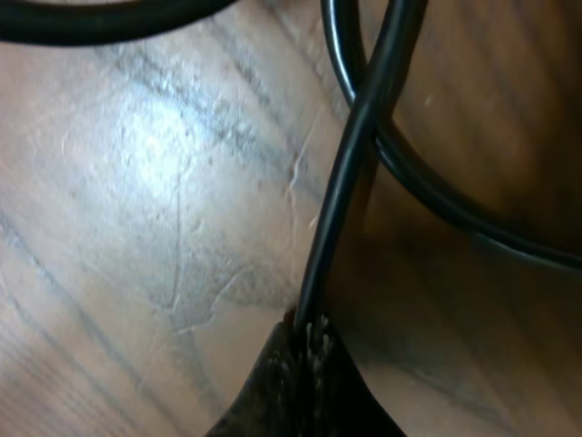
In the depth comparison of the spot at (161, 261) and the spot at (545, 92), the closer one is the spot at (545, 92).
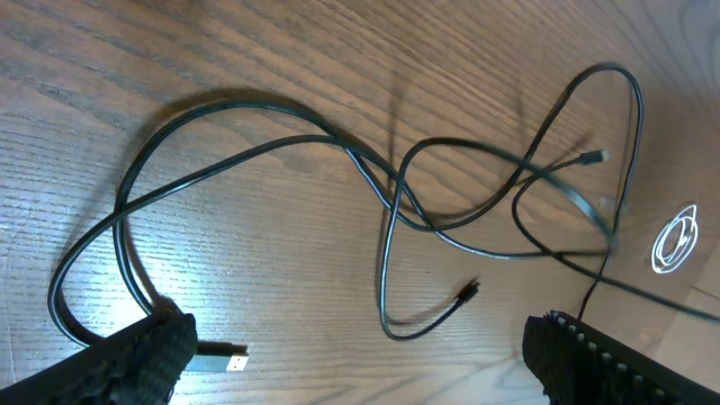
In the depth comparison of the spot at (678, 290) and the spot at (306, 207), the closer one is the spot at (306, 207).
